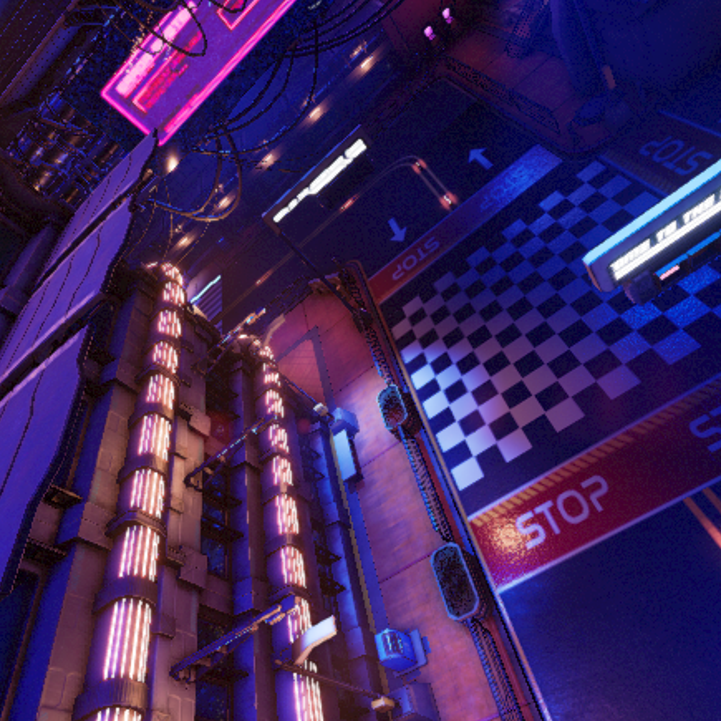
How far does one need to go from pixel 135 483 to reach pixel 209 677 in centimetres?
455

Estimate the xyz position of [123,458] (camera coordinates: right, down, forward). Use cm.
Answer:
(-562, 235, 1217)

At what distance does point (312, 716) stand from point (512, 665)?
5.62 m

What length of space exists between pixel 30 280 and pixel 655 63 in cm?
2369

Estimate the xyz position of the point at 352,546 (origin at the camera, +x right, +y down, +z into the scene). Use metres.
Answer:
(-0.32, 6.84, 18.73)

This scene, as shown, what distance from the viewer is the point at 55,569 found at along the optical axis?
9379 millimetres

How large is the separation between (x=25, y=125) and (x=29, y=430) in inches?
757

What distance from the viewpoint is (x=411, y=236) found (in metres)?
29.5

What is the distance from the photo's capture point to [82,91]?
18.9m

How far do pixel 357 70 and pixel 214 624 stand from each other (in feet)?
134

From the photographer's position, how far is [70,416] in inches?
221

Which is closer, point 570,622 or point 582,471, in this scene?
point 570,622

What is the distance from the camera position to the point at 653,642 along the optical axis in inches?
467

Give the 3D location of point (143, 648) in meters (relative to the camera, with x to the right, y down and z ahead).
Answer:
(-3.72, 4.94, 8.43)

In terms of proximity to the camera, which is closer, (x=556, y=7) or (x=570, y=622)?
(x=570, y=622)

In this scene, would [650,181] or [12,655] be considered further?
[650,181]

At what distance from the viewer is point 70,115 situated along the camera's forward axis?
2033cm

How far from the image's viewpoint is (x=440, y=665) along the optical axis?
558 inches

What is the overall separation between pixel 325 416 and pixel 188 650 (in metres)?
14.1

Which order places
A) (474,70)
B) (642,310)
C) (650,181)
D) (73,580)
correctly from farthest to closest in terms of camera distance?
(474,70), (650,181), (642,310), (73,580)

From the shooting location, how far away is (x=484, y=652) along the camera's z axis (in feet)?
42.1

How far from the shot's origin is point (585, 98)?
26653 mm

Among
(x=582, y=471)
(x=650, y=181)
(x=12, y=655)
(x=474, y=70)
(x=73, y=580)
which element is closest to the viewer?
(x=12, y=655)
